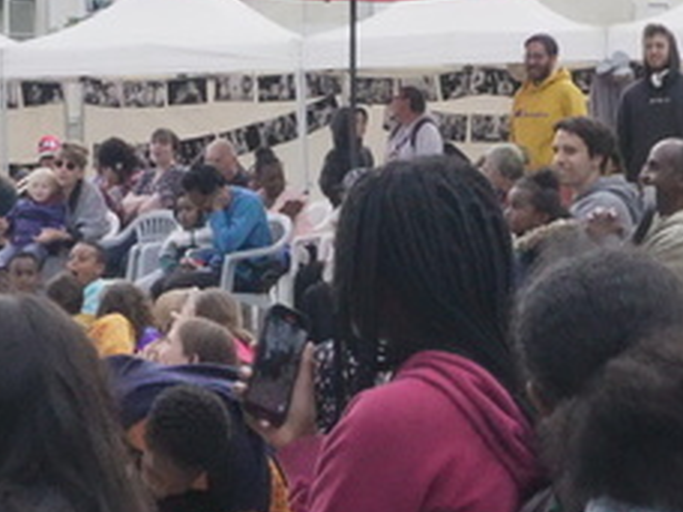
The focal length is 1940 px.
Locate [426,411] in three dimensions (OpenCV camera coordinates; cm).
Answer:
(12, 22, 269)

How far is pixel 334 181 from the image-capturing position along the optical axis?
13.2m

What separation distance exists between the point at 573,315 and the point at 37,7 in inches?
2223

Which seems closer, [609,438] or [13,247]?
[609,438]

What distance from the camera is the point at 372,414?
2675 millimetres

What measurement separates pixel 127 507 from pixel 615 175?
6.02 meters

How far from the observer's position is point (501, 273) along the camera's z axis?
305 cm

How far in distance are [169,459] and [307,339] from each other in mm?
431

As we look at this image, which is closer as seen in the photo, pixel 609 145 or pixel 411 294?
pixel 411 294

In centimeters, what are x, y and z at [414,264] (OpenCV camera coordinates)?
(11, 1, 297)

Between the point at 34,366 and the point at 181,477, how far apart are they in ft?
5.07

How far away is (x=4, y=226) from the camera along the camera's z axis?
528 inches

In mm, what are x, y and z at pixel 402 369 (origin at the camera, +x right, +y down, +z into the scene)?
(91, 169, 2868)

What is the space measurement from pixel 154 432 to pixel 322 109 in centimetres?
1938

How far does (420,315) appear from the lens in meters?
2.98

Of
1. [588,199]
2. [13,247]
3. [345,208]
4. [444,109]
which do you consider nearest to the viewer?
[345,208]

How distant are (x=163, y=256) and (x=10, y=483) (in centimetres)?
858

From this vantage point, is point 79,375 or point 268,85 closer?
point 79,375

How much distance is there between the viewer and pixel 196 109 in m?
23.8

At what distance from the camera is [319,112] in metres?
23.3

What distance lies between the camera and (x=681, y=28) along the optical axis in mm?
20698

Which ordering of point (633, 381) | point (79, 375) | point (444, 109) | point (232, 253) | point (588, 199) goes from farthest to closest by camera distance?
point (444, 109), point (232, 253), point (588, 199), point (79, 375), point (633, 381)

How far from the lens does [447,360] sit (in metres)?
2.82
